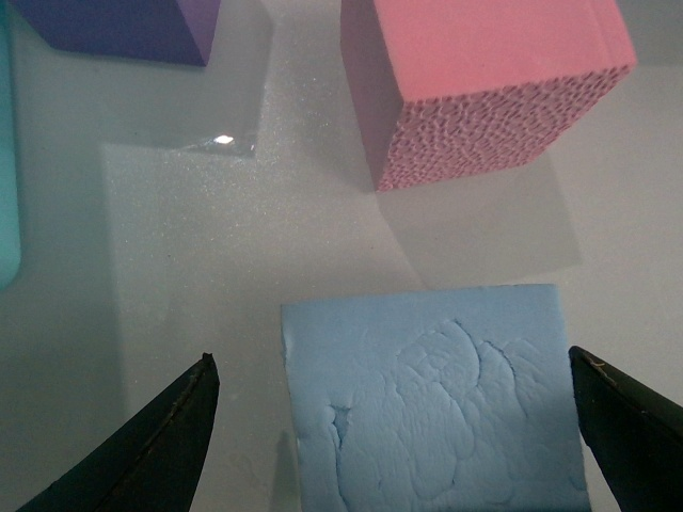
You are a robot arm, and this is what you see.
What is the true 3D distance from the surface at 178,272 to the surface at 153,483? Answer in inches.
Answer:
approximately 3.5 in
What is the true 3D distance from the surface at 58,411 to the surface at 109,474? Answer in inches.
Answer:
approximately 3.7 in
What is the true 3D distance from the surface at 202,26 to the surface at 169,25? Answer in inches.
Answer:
approximately 0.6 in
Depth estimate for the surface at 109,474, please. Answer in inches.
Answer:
approximately 2.6 in
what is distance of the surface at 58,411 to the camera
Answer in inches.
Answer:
approximately 5.5 in
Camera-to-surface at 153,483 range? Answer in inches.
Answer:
approximately 2.8 in
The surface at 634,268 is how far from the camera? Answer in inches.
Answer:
approximately 6.2 in
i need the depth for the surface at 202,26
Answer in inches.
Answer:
approximately 6.0 in
